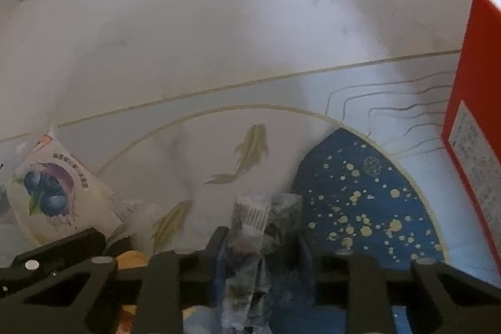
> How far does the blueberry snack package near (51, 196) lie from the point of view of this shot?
0.176 meters
